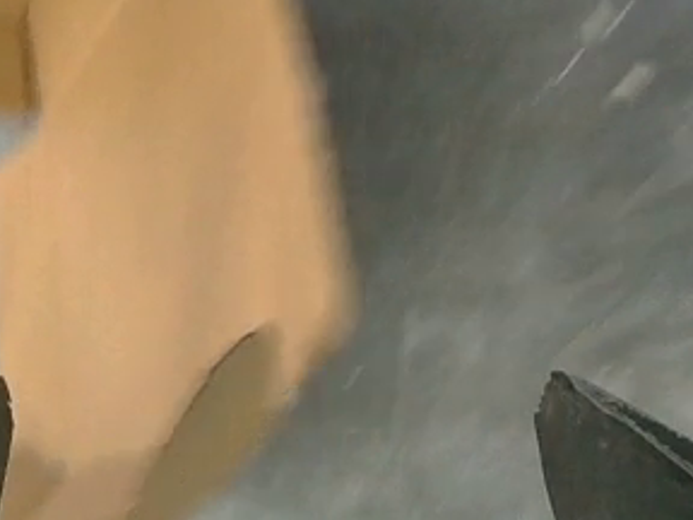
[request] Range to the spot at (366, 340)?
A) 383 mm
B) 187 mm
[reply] A) 383 mm
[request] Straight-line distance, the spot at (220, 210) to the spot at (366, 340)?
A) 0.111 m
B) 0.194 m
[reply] A) 0.111 m
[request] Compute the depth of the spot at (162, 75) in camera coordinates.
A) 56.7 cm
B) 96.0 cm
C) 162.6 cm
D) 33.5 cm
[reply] D) 33.5 cm
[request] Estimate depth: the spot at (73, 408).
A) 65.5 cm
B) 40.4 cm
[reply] B) 40.4 cm
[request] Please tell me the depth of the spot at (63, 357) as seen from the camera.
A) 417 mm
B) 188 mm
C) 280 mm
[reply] A) 417 mm
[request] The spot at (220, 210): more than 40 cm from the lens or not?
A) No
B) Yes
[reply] A) No
